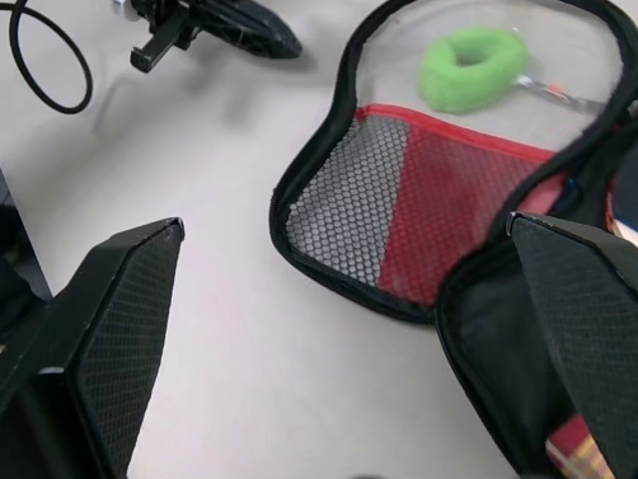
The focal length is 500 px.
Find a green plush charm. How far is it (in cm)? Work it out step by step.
Position in the image: (469, 69)
Opposite edges: (420, 70), (524, 70)
Apparent size = 524 - 420 = 104 px
Physical size ~ 6.5 cm
Distance = focal length * physical size / apparent size = 500 * 6.5 / 104 = 31.2 cm
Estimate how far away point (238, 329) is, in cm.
25.0
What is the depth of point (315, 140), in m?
0.302
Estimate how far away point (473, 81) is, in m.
0.309
